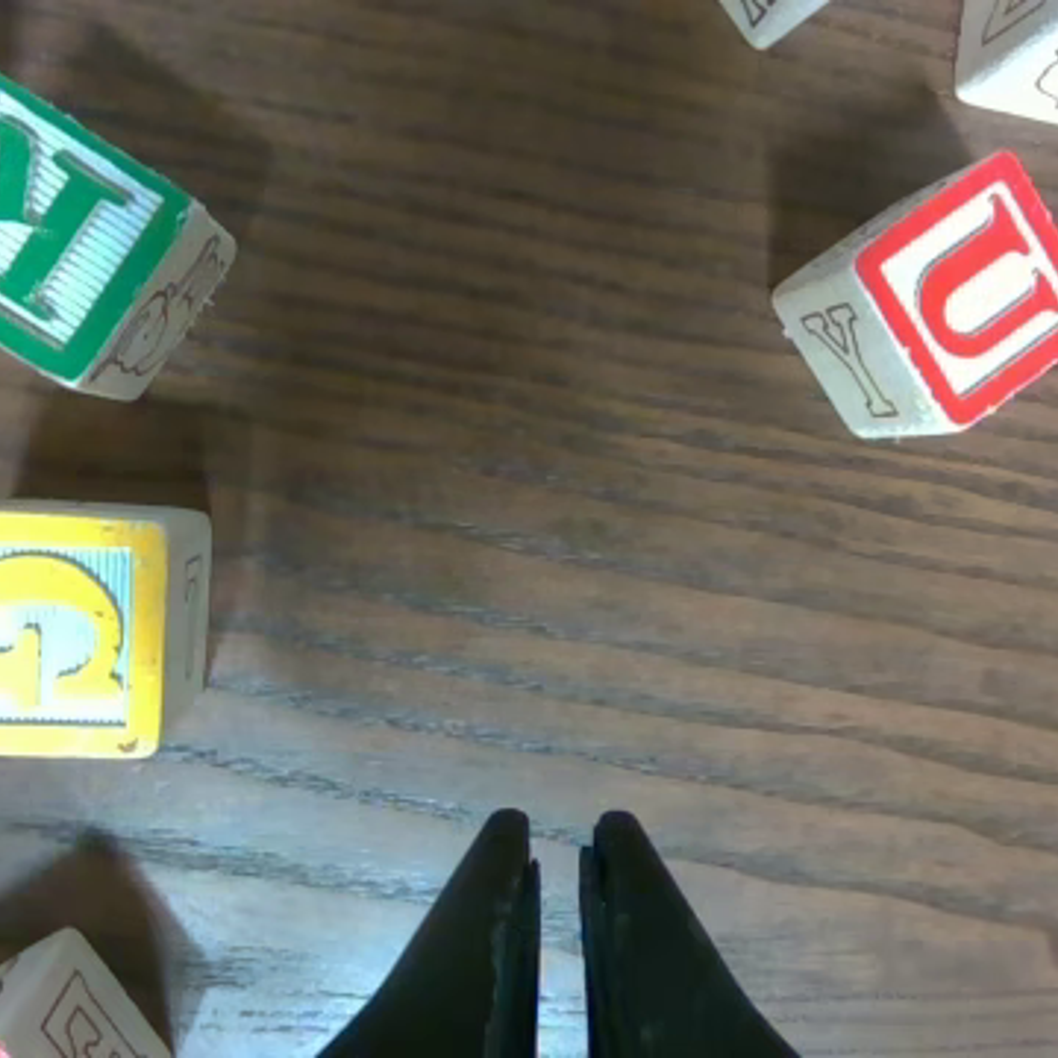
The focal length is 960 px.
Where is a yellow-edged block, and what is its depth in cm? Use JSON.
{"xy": [54, 586], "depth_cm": 11.6}
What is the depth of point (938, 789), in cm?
17.2
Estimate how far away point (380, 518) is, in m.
0.15
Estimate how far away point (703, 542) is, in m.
0.16
